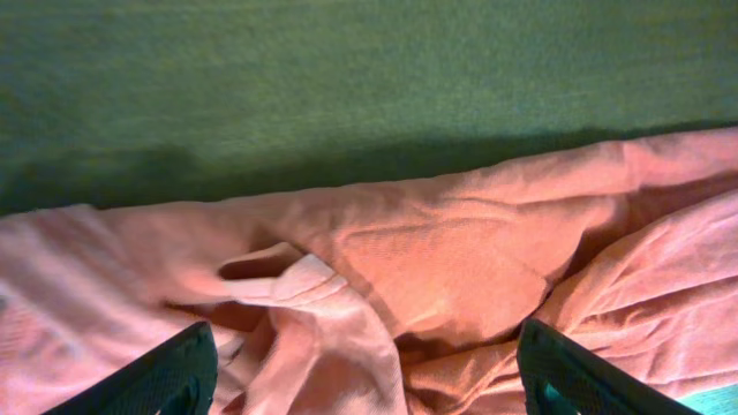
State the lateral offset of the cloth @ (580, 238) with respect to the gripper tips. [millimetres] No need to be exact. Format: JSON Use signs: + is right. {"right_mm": 103}
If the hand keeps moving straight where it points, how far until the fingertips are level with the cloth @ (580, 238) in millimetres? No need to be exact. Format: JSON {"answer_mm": 85}
